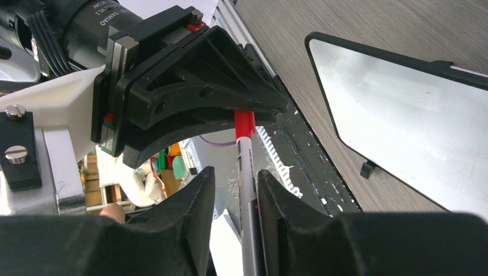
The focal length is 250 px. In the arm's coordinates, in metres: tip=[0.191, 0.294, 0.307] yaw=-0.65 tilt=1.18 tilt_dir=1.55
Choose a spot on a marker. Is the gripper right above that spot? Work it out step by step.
Marker: at (253, 257)
Spot straight below the gripper: (238, 170)
Offset right in the image ≈ 0.042 m
Offset up in the image ≈ -0.029 m
Image right, in the arm's axes = (cos(yaw), sin(yaw)) = (cos(-0.65), sin(-0.65)) = (0.796, -0.605)
Image up, in the arm's axes = (-sin(yaw), cos(yaw)) = (0.605, 0.796)
Move = offset right × image right + offset up × image up = 0.042 × (0.796, -0.605) + (-0.029) × (0.605, 0.796) = (0.016, -0.048) m
Goal = tip + move = (0.191, 0.294) + (0.016, -0.048) = (0.207, 0.246) m
Length of the move = √(0.016² + (-0.048)²) = 0.051 m
Lined up (within 0.02 m)? 0.051 ≥ 0.02, so no
